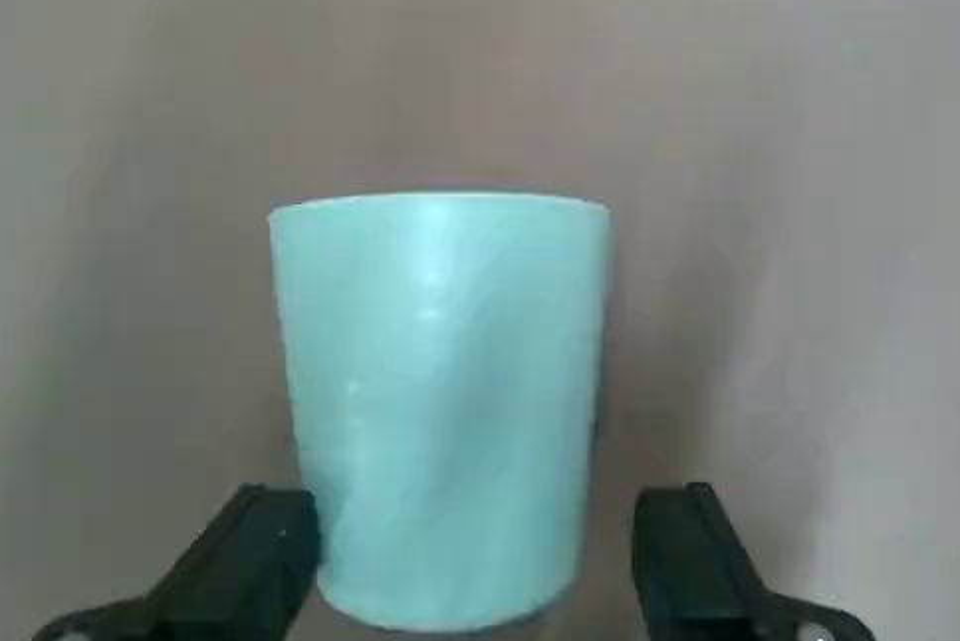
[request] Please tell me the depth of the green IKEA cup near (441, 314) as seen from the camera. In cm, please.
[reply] It's about 13.4 cm away.
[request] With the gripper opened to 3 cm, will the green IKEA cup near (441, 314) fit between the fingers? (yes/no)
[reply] No.
